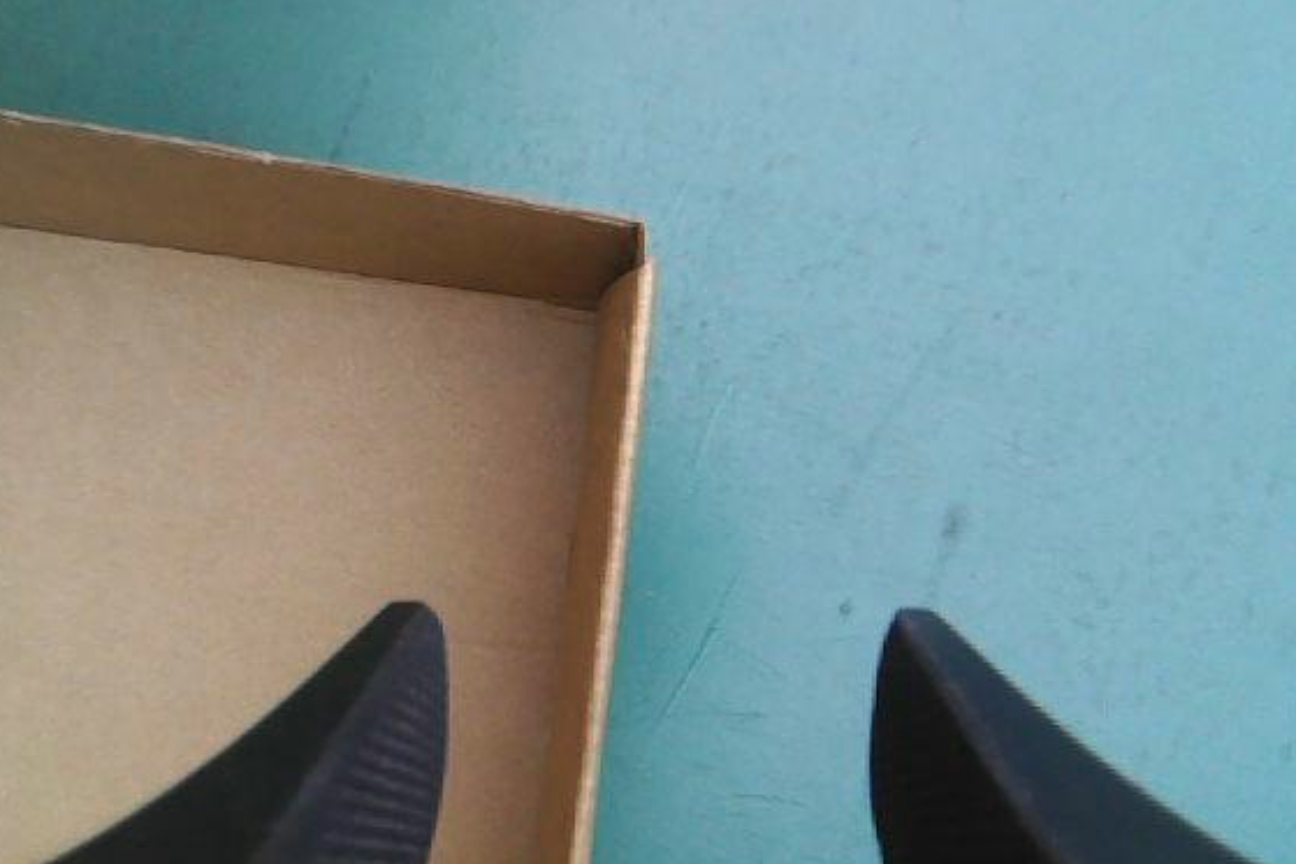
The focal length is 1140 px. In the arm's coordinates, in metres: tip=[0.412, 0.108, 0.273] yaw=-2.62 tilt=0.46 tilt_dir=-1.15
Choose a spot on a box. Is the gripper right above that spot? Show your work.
Box: pixel (242, 399)
Going straight down, the gripper lands at: (616, 572)
Error right in the picture ≈ -0.098 m
Error up in the picture ≈ 0.044 m
Picture right, in the arm's axes = (cos(yaw), sin(yaw)) = (cos(-2.62), sin(-2.62)) = (-0.867, -0.498)
Picture up, in the arm's axes = (-sin(yaw), cos(yaw)) = (0.498, -0.867)
Move = error right × picture right + error up × picture up = -0.098 × (-0.867, -0.498) + 0.044 × (0.498, -0.867) = (0.107, 0.011) m
Goal = tip + move = (0.412, 0.108) + (0.107, 0.011) = (0.519, 0.119) m
Distance to move = √(0.107² + 0.011²) = 0.108 m
Lined up (within 0.02 m)? 0.108 ≥ 0.02, so no
